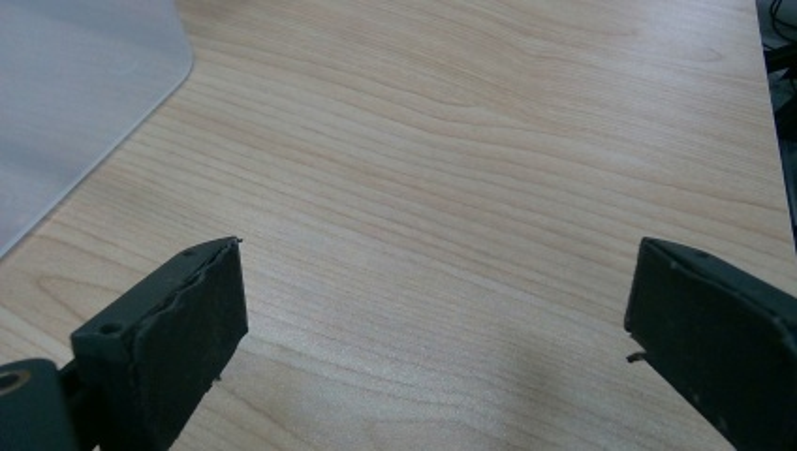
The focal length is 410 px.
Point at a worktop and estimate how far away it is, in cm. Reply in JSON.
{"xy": [489, 141], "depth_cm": 16.7}
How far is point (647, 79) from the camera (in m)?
0.195
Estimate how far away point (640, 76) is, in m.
0.196
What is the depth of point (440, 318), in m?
0.127
